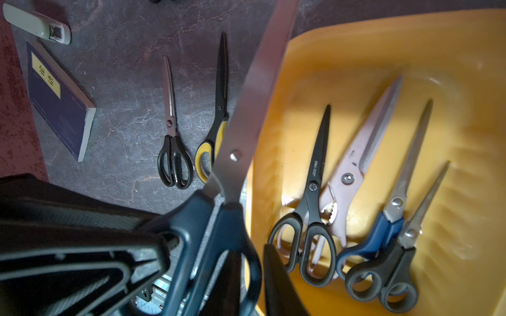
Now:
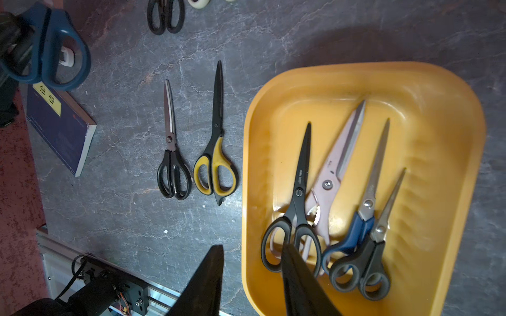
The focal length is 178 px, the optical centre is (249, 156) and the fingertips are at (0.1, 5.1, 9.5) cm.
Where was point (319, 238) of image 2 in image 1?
[334, 238]
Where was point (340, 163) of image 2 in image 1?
[365, 154]
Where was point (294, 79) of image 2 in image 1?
[312, 46]
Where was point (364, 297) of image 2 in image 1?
[385, 308]
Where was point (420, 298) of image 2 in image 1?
out of view
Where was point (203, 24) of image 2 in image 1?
out of view
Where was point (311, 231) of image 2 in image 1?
[325, 230]
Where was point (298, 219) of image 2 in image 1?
[310, 216]
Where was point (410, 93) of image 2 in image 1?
[467, 64]
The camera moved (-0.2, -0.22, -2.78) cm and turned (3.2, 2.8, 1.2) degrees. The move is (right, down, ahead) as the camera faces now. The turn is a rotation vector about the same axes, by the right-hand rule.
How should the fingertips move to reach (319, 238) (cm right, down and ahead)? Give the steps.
Match in image 1: (334, 238)
Lens distortion: small
With the camera's turn undone = (334, 238) rotated by (-3.2, -2.8, -1.2) degrees = (327, 247)
Parallax in y = 247 - 238 = 9 px, too small to triangulate
Estimated depth ~ 22.1 cm
Right of the camera ~ 8.6 cm
Down from the camera ~ 9.5 cm
From the fingertips = (right, down, depth) - fingertips = (8.6, 9.5, 22.1) - (0.1, 5.1, 9.5) = (8.5, 4.4, 12.6) cm
Between the fingers? no
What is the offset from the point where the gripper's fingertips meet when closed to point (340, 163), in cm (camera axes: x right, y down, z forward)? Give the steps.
Match in image 1: (365, 154)
Lens distortion: small
With the camera's turn undone = (365, 154) rotated by (-3.2, -2.8, -1.2) degrees = (353, 162)
Parallax in x = 353 - 340 = 13 px
Pixels from centre = 353 - 249 = 104 px
Depth = (focal length * move right - pixels from centre * move ahead) / parallax = (178 * (-0.2) - 104 * (-2.78)) / 13 = (-35.6 - (-289.12)) / 13 = 253.52 / 13 = 19.5 cm
Right of the camera = (x - centre x) * depth / focal length = (340 - 249) * 19.5 / 178 = 10.0 cm
Down from the camera = (y - centre y) * depth / focal length = (163 - 156) * 19.5 / 178 = 0.8 cm
From the fingertips = (right, down, depth) - fingertips = (10.0, 0.8, 19.5) - (0.1, 5.1, 9.5) = (9.9, -4.3, 10.0) cm
Between the fingers? no
